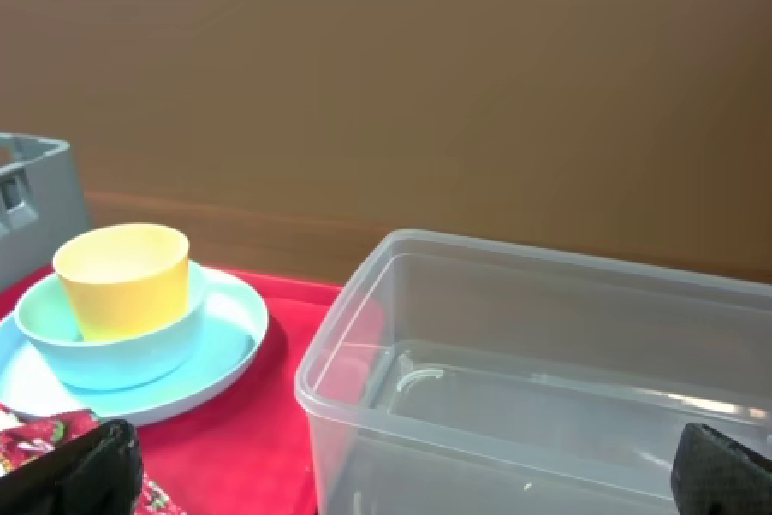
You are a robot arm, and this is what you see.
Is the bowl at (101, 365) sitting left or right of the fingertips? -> That's left.
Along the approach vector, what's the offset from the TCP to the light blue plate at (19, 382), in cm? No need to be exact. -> I'd say 21 centimeters.
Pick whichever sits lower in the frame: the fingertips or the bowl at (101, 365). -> In the frame, the fingertips appear lower than the bowl at (101, 365).
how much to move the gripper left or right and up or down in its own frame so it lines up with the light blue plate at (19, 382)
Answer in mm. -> It's 249 millimeters left and 155 millimeters down.
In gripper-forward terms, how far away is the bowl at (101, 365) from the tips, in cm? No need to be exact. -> The bowl at (101, 365): 19 centimeters.
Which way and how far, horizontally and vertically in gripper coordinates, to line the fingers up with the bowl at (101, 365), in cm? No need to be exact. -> Go 18 centimeters left and 13 centimeters down.
